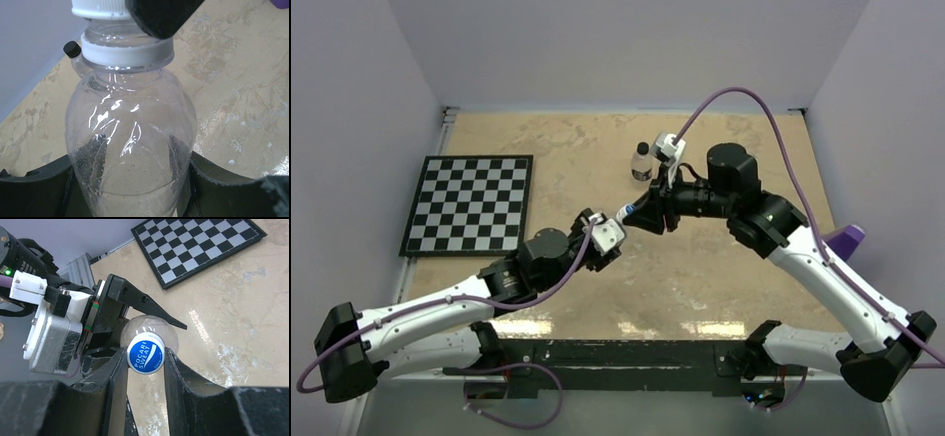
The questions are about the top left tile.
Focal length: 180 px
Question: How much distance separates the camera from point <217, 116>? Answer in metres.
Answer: approximately 0.347 m

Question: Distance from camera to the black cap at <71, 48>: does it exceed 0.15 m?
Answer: yep

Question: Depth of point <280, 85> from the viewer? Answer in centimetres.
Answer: approximately 33.6 cm

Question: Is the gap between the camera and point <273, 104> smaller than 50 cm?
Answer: yep

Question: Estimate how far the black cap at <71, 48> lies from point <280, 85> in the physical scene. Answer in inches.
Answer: approximately 16.0 in

